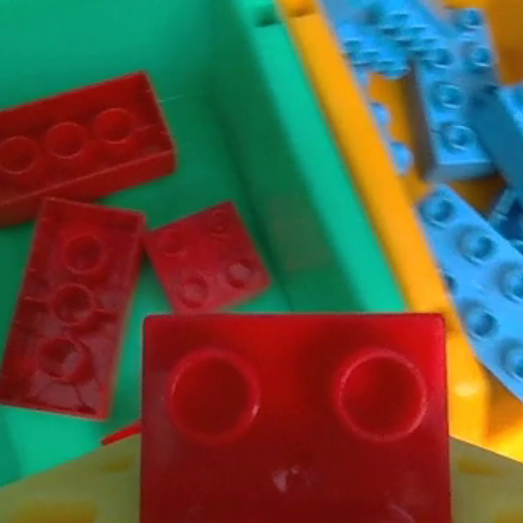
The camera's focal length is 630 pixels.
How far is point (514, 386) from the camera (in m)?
0.179
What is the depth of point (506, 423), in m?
0.178
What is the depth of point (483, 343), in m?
0.182
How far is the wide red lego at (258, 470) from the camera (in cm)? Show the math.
Actual size ≈ 3.1 cm
Opposite edges: (142, 470), (447, 470)
Size in the image = 447 − 142 = 305 px
Depth = focal length × actual size / size in the image = 630 × 3.1 / 305 = 6.4 cm
